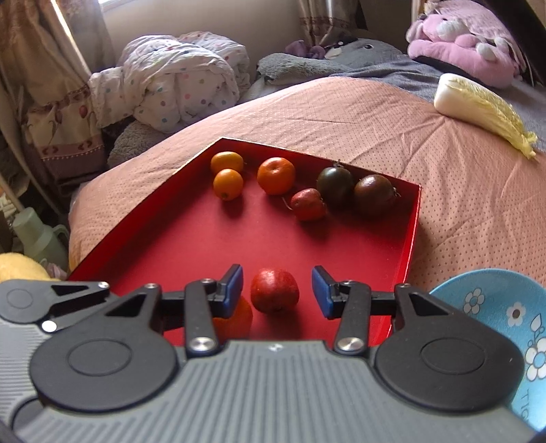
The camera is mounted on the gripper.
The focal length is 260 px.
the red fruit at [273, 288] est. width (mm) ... 33
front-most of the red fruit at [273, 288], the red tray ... red fruit
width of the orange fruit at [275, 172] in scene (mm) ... 39
